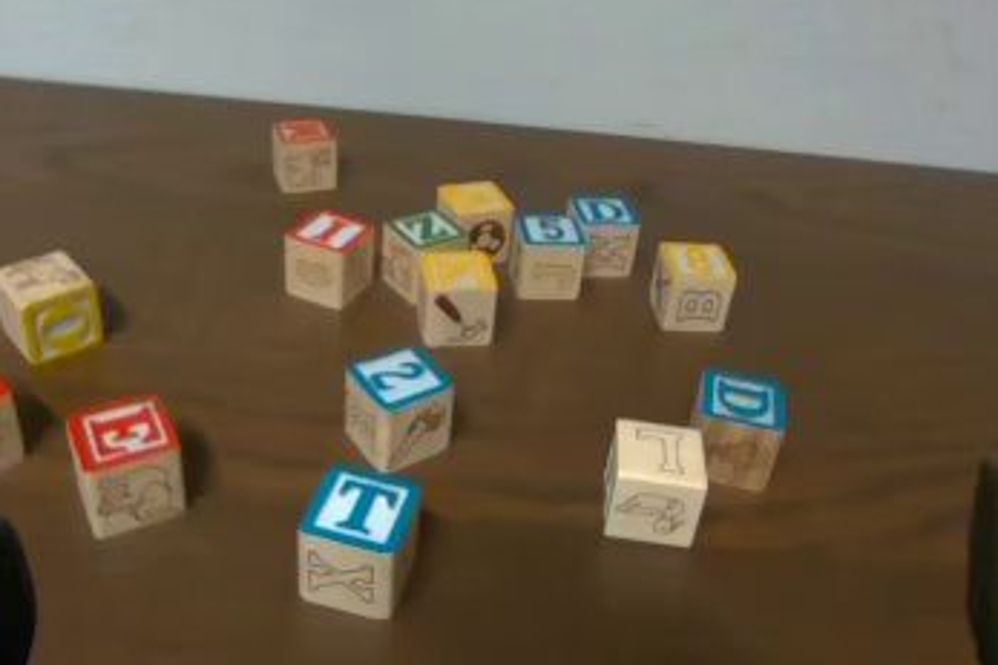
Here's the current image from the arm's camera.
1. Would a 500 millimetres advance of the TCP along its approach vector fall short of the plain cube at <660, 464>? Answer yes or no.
no
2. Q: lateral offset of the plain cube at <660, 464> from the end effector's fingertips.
I'd say 55 millimetres right.
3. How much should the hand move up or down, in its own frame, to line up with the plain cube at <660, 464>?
You'd move 120 millimetres down.
